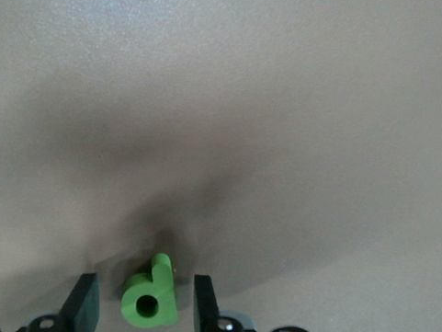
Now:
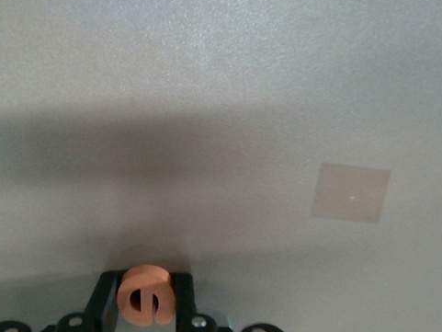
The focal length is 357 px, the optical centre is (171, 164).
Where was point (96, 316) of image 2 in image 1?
on the gripper
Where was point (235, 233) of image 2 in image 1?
out of view
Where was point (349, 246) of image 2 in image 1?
[47, 16]
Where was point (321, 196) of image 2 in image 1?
out of view
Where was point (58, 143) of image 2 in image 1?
out of view
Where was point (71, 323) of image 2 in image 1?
on the gripper
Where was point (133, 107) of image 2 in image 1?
out of view
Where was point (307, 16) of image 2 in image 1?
out of view
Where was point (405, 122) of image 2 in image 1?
out of view
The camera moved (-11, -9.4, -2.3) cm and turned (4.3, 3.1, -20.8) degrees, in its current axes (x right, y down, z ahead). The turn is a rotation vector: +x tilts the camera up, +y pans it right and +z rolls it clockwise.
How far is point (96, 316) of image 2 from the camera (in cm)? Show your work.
Match in image 1: it moves with the camera, so can't triangulate
Depth by eye ≈ 12.4 cm
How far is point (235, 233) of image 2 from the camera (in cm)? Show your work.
Match in image 1: out of view, so can't triangulate
Depth by eye ≈ 15.3 cm
